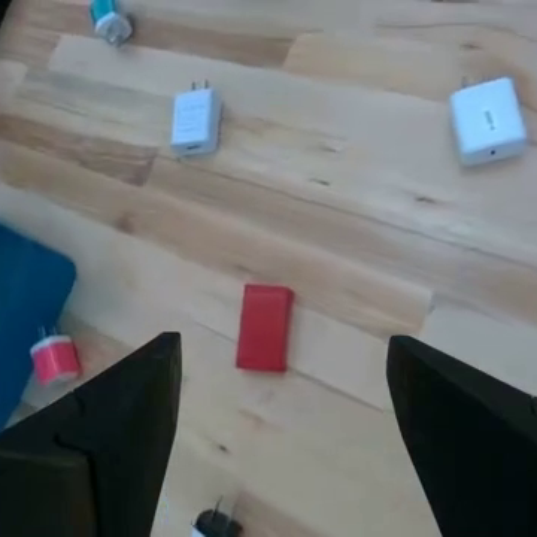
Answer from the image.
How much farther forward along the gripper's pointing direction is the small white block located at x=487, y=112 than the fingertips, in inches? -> 9.1 inches
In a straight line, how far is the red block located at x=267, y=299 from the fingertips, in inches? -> 9.7 inches
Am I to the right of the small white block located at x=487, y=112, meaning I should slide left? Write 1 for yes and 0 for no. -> 0
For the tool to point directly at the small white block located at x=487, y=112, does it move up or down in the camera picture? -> up
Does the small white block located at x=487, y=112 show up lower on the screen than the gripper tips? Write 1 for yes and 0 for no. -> 0
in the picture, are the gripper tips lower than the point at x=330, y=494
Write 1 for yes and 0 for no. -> 0
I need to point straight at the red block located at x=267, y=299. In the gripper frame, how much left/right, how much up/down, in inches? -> right 0.3 inches and down 3.5 inches
